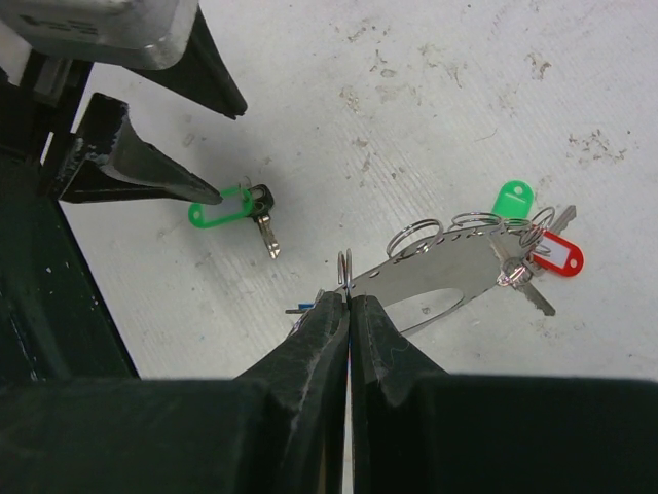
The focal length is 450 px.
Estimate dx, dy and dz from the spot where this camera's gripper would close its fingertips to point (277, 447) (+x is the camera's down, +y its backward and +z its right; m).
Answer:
(0.004, 0.100, -0.012)

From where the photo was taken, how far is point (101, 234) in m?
0.337

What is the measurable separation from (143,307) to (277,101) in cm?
17.6

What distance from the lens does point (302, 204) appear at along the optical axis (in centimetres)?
31.6

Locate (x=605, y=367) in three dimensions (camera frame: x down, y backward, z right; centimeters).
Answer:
(7.7, -27.0, 17.5)

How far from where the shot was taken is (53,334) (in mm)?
331

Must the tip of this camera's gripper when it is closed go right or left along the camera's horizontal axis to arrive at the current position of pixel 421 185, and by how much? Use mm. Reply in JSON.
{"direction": "right", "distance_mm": 57}

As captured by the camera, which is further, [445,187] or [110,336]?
[110,336]

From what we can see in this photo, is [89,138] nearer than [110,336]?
Yes

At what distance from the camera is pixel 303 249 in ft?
1.020

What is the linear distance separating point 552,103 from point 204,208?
25.5 centimetres

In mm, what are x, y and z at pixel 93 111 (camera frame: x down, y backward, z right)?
(-42, -144, -74)

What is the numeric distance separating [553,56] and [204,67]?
0.778ft

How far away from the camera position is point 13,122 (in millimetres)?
169

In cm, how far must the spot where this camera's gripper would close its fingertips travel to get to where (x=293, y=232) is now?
17.0

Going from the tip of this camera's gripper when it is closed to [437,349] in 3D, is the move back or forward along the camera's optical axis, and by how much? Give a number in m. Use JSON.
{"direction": "forward", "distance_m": 0.139}

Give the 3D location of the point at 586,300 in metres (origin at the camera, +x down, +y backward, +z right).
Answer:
(0.034, -0.278, 0.167)

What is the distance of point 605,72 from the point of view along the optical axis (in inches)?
11.62

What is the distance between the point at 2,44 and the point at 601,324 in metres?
0.325

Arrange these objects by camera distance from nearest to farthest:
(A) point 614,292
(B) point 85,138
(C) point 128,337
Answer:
(B) point 85,138 → (A) point 614,292 → (C) point 128,337

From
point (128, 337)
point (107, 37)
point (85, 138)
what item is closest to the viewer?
point (107, 37)

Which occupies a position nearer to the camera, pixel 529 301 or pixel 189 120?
pixel 529 301

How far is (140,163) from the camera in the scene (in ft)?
0.612

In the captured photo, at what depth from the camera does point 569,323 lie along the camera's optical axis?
27.7cm

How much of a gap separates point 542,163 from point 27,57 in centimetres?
28.2

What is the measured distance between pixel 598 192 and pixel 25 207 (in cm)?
41.3

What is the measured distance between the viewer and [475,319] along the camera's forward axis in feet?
0.941
